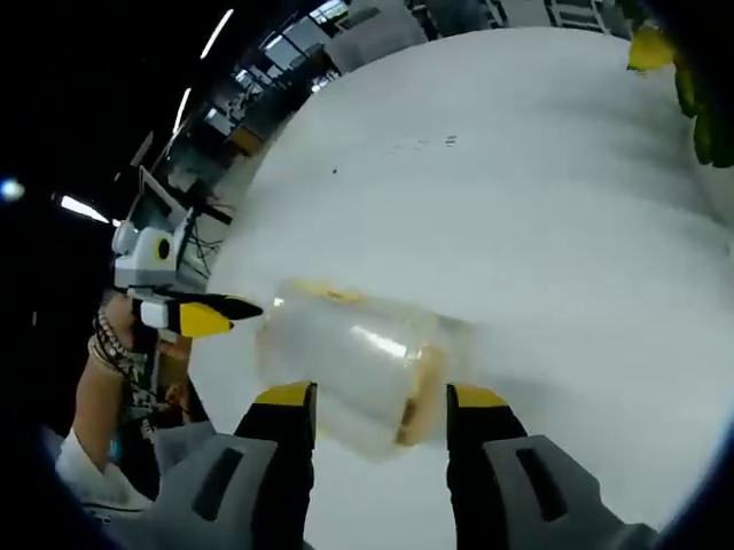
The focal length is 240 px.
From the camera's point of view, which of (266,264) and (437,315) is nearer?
(437,315)

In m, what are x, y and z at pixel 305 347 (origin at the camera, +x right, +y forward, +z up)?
(-0.089, 0.287, -0.087)

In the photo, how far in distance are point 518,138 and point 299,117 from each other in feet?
2.64

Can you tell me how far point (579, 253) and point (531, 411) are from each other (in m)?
0.13

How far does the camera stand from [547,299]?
158mm

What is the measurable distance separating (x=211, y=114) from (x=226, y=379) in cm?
600.9

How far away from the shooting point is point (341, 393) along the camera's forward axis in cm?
23.6

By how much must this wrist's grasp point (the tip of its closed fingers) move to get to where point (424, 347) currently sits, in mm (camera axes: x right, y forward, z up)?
(31, 78, -5)

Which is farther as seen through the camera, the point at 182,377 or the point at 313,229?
the point at 182,377

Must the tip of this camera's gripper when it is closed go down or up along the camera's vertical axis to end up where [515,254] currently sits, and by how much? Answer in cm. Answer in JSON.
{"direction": "up", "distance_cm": 7.6}

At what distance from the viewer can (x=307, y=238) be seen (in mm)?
362

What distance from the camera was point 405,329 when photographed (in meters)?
0.22

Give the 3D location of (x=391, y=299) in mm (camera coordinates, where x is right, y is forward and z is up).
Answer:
(15, 241, -21)

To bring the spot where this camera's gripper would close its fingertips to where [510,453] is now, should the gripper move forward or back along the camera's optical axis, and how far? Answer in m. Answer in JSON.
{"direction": "back", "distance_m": 0.078}

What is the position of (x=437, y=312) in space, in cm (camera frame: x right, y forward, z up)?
(5.4, 21.0, -3.0)

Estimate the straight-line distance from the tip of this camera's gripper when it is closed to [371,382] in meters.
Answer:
0.11

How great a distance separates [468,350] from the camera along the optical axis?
183 millimetres

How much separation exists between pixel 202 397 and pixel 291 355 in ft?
1.35

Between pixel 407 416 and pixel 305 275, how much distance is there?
0.23m

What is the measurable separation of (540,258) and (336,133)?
480 millimetres

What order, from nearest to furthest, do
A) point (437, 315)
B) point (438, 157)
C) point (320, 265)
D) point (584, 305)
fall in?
point (584, 305)
point (437, 315)
point (438, 157)
point (320, 265)

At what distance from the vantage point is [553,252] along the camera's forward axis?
0.543 feet

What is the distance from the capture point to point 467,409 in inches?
3.22

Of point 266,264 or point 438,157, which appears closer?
point 438,157

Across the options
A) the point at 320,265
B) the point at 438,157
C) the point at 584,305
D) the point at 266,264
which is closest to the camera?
the point at 584,305

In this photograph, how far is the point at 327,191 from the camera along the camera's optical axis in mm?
380

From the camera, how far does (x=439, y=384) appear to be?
186 mm
